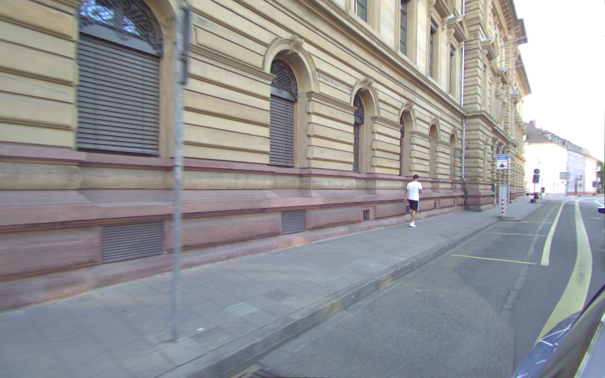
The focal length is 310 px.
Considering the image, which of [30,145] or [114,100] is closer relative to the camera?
[30,145]

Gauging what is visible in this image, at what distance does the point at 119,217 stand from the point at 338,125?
5.94m

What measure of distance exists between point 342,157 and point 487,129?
15.6 m

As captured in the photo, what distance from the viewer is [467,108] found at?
1813 centimetres

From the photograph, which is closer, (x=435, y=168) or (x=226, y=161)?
(x=226, y=161)

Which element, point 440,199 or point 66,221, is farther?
point 440,199

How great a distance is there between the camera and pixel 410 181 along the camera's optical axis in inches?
434

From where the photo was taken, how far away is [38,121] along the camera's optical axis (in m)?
3.64

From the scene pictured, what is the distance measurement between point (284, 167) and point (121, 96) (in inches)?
140

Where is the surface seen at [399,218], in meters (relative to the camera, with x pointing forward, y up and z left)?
(11.23, -1.14, -3.62)

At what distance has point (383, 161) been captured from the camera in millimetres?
10592

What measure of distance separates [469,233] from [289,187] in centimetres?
629

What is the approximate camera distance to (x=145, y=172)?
4.94 meters

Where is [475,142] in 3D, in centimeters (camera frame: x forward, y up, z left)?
(1865, 248, -1056)

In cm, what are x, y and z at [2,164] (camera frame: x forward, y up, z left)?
(341, 22, 323)

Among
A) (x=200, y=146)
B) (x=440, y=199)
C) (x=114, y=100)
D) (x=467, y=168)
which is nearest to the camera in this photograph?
(x=114, y=100)

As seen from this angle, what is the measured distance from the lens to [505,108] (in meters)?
26.0

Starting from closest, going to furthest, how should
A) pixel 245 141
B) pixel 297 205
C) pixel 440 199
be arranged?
pixel 245 141
pixel 297 205
pixel 440 199

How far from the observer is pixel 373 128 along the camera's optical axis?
1031 centimetres

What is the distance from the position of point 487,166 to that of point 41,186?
75.0 ft

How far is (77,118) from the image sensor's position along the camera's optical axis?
13.1ft

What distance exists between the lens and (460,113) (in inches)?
716

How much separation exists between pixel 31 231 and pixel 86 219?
529 mm
